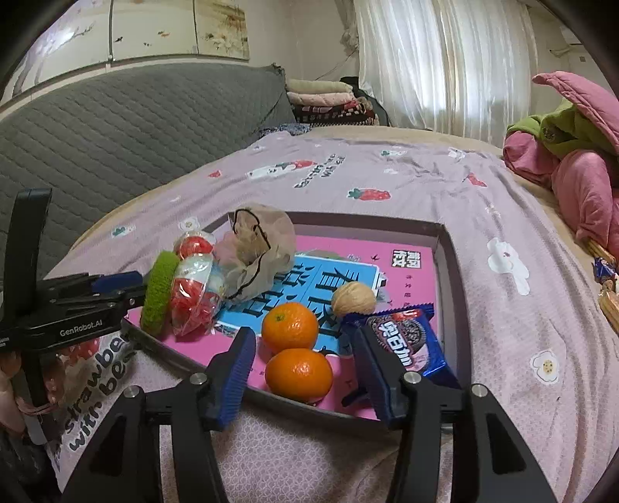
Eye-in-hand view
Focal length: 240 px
1. Please tell me the depth of the tray seen at 445,248 as seen from the camera. Measure in millimetres.
Approx. 218 millimeters.
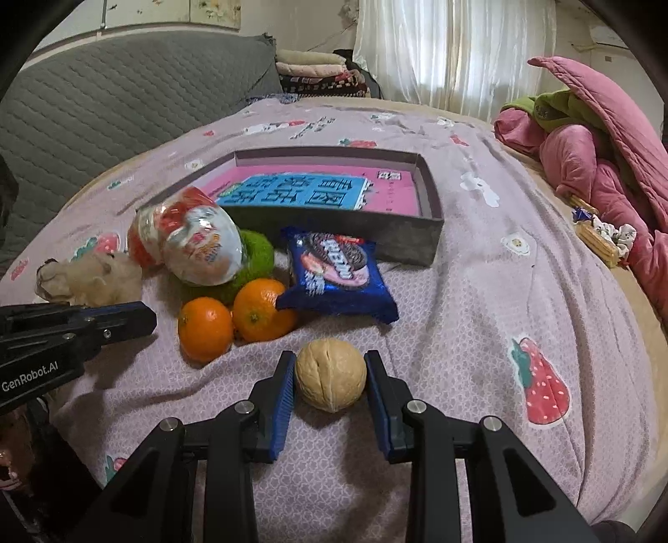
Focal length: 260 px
2. Please tell me the depth of the open grey box seen at 413,238 as seen from the camera. Measure in millimetres.
Approx. 171 millimeters.
